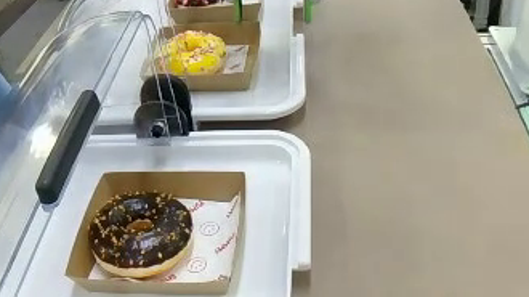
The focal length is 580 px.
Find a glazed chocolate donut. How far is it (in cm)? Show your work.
Location: (138, 235)
Edge pixels: (88, 235), (191, 235)
Size in the image = 191 - 88 = 103 px
Actual size ≈ 9.0 cm
Depth = focal length · actual size / size in the image = 580 · 9.0 / 103 = 50.7 cm
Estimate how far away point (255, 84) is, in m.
0.703
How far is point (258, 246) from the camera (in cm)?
50.8
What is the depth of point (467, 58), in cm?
72.1
